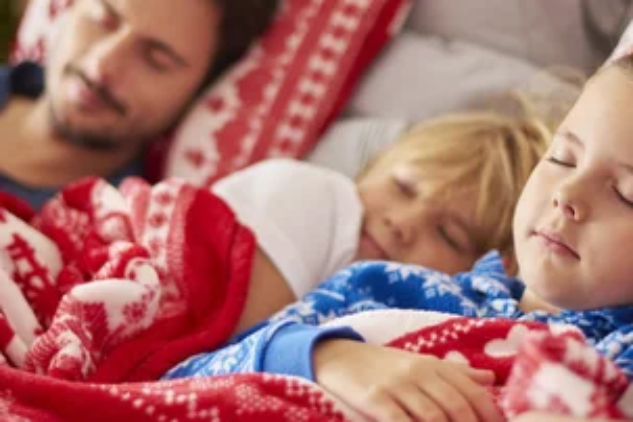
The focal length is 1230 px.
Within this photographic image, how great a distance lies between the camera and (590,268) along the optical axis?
1.09 meters

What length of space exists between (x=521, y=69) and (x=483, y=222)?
0.38m

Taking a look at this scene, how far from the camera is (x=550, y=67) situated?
1768 mm

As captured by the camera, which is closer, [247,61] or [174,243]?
[174,243]

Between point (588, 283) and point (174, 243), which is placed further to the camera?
point (174, 243)

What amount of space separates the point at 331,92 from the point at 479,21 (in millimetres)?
252

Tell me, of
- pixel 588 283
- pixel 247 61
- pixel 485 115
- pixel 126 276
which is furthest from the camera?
pixel 247 61

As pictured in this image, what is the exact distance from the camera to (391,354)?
108 centimetres

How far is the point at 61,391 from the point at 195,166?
812 mm

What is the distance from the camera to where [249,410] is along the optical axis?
103cm

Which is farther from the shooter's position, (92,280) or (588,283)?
(92,280)

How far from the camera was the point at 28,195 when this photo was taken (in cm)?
183

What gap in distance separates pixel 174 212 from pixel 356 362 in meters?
0.43

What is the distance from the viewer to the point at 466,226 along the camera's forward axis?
1.50 metres

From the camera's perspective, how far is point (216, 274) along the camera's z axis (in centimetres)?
142

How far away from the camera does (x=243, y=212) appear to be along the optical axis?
4.84 ft

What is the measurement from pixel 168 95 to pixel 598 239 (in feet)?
3.07

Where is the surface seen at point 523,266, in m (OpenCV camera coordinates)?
(0.19, 0.05, 1.12)

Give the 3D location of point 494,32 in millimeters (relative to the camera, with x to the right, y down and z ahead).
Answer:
(269, -271, 1855)

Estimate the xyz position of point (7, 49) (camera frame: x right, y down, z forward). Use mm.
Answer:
(-640, -335, 2543)

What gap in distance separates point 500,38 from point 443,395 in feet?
3.10

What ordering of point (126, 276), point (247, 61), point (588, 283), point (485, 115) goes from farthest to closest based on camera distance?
point (247, 61), point (485, 115), point (126, 276), point (588, 283)

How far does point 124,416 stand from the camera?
1.04m
